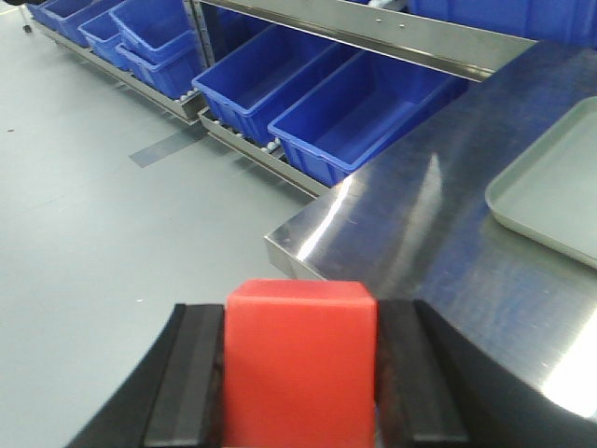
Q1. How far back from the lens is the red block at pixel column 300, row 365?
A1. 10.1 cm

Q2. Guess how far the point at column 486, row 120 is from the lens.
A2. 52.1 cm

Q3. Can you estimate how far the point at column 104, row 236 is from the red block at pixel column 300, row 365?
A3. 160.4 cm

